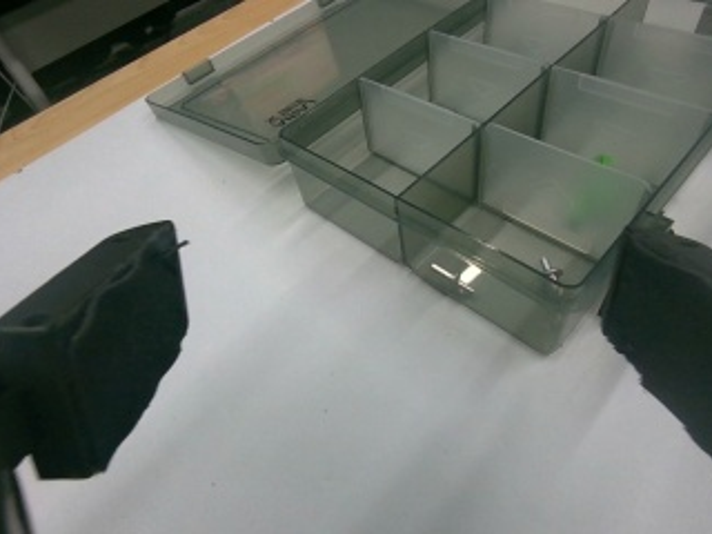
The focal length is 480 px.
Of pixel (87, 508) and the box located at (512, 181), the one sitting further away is the box located at (512, 181).
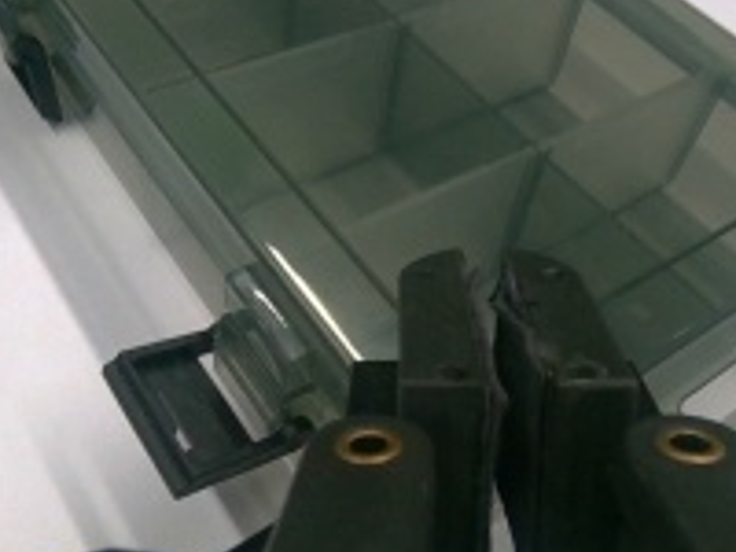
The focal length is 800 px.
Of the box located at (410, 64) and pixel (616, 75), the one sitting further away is pixel (616, 75).
